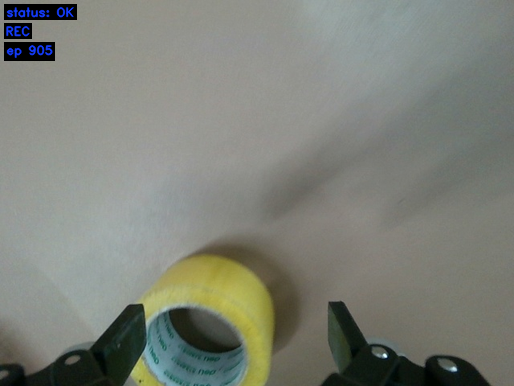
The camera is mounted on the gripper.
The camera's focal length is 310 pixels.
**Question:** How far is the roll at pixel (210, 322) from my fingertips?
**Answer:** 11.3 centimetres

